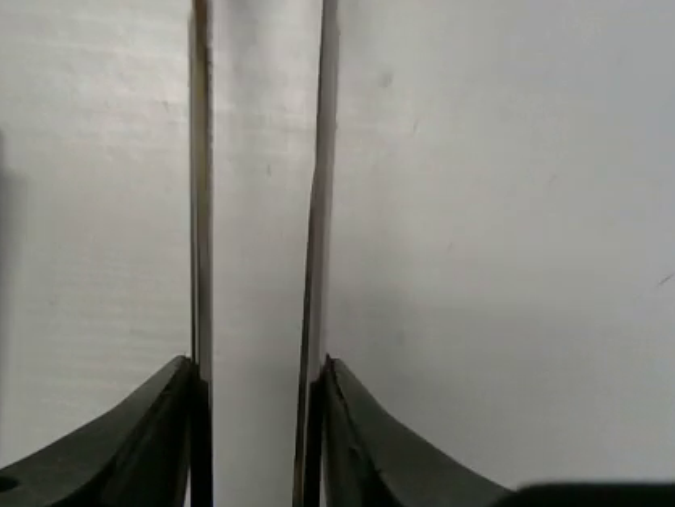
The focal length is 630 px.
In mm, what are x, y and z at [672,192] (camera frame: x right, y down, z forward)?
(105, -19, 209)

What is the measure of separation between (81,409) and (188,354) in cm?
4.1

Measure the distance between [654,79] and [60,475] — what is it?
0.20 metres

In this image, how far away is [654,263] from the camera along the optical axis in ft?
0.69

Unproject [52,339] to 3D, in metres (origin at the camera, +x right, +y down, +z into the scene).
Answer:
(-0.095, 0.028, 0.201)

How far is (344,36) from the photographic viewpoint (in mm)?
200

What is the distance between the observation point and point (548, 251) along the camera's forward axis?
20.8 cm

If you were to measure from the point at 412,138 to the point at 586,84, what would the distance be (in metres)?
0.06

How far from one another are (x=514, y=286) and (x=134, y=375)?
12.7 centimetres

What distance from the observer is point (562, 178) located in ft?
0.68

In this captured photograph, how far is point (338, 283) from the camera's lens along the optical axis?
0.20 m

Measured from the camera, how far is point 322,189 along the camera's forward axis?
0.665 feet

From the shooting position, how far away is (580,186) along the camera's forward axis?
20.7cm

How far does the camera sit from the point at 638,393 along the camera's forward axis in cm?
21.2

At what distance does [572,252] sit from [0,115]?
0.19 metres

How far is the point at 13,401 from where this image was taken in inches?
7.90

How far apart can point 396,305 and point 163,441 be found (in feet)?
0.38

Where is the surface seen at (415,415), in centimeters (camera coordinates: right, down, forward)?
(2.6, 5.4, 20.9)
